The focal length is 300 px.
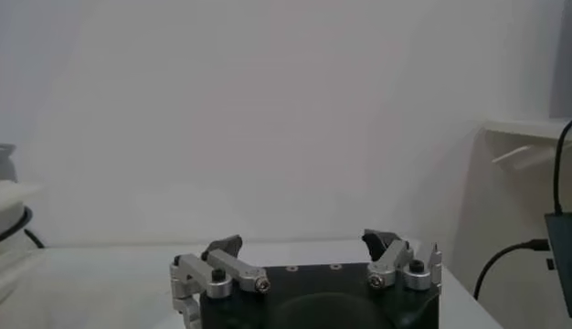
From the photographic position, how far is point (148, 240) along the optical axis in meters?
0.590

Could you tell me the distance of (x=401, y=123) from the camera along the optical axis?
0.519 meters

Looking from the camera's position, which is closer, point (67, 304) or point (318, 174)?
point (67, 304)

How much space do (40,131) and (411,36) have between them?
2.192 ft

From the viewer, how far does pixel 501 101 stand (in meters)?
0.502

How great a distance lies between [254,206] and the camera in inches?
22.29

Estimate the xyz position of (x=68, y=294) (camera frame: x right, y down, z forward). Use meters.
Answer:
(-0.312, 0.187, 0.427)

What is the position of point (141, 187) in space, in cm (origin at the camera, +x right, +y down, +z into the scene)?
(-27.2, 4.4, 56.4)

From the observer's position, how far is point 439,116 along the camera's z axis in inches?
20.19

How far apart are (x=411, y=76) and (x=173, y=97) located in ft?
1.330

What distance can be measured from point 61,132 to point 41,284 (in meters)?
0.260

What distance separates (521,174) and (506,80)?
15.6 centimetres

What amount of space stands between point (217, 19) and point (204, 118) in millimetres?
162

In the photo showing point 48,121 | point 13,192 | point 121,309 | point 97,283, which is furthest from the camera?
point 48,121

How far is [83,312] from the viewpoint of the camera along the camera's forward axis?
0.387 metres

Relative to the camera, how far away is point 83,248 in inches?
23.05

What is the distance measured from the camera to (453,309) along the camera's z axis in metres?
0.357

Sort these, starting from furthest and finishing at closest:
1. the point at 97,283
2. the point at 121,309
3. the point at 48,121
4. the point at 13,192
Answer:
the point at 48,121 → the point at 97,283 → the point at 121,309 → the point at 13,192

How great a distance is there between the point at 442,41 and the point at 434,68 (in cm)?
4.3

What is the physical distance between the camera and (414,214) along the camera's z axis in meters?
0.557

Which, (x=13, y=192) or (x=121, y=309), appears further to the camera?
(x=121, y=309)

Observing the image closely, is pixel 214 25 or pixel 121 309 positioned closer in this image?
pixel 121 309

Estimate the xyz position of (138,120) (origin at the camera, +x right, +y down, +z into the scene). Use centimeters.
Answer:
(-26.1, -7.8, 53.3)
